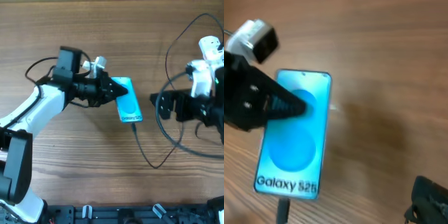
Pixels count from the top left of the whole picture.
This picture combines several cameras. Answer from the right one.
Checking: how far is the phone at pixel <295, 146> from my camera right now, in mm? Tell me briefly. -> The phone at pixel <295, 146> sits about 217 mm away.
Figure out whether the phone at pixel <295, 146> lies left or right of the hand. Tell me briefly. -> From what I can see, left.
